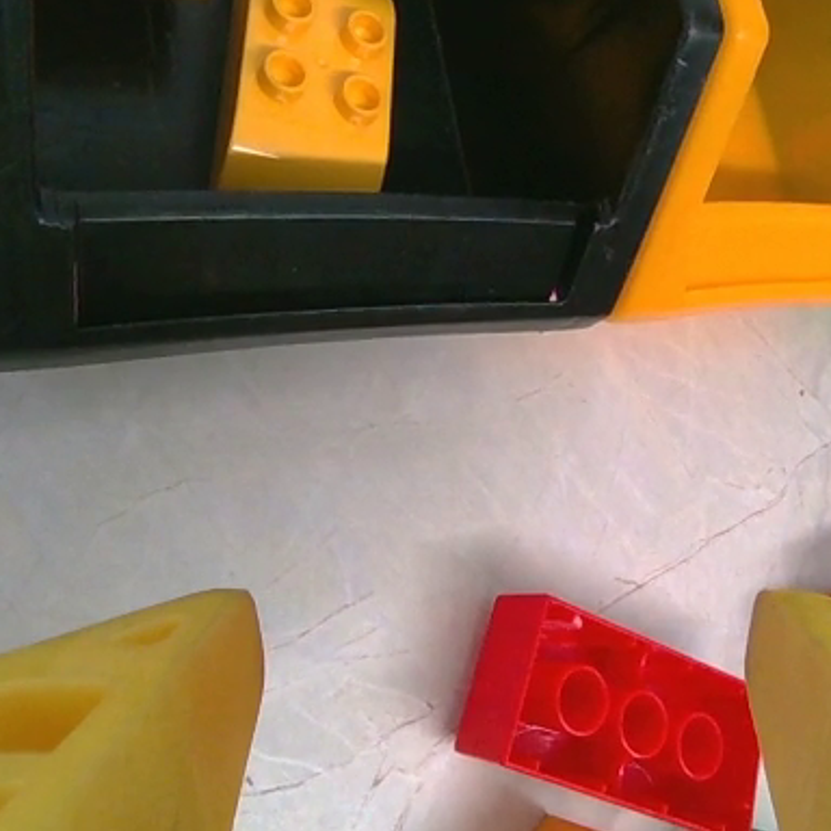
Query: If the image were mistakenly rotated a full 360 degrees, which side of centre would the red lego near (581, 704) land on, left or right?
Result: Right
Query: After a quarter turn counterclockwise, is the red lego near (581, 704) below or above the yellow-orange lego near (310, 68)?
Result: Above
